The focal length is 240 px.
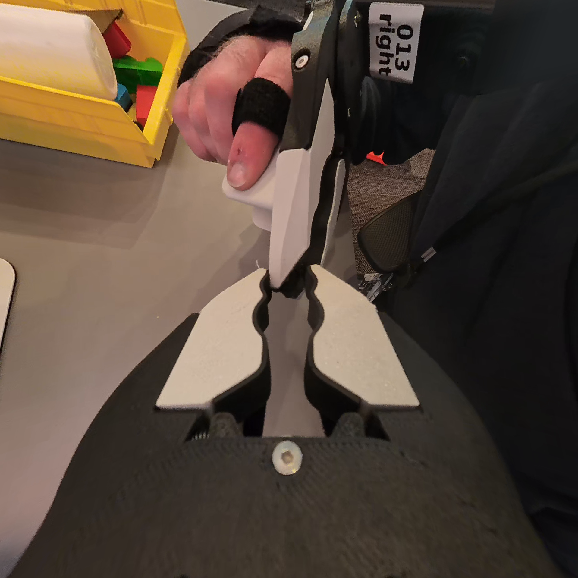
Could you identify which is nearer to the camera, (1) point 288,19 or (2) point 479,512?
(2) point 479,512

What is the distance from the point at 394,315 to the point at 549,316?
143 mm

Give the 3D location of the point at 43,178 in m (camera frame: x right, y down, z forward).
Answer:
(-0.311, -0.140, 0.306)

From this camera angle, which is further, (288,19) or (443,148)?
(443,148)

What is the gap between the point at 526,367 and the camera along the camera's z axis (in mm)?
192

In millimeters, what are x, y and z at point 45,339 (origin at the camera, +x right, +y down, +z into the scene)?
(-263, 54, 261)

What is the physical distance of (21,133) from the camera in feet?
0.964

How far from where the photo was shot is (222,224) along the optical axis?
0.335 meters

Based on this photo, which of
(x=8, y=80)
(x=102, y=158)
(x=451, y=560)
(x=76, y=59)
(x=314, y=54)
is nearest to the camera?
(x=451, y=560)

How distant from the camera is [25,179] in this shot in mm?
301

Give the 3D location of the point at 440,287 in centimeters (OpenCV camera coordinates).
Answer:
(15.2, -0.2, 24.3)

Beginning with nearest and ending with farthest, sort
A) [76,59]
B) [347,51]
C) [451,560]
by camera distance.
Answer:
[451,560] < [347,51] < [76,59]

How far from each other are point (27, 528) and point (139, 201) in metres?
0.351

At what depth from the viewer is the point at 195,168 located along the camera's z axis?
35.0 cm

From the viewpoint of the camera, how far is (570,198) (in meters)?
0.165

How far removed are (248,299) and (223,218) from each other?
0.269 m

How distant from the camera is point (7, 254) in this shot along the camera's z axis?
27.6 cm

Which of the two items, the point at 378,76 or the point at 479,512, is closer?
the point at 479,512

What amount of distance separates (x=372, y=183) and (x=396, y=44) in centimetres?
129.4

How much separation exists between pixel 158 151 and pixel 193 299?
0.193 metres

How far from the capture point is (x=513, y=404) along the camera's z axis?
0.676ft

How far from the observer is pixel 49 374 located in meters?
0.254

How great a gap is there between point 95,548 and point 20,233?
0.392 m
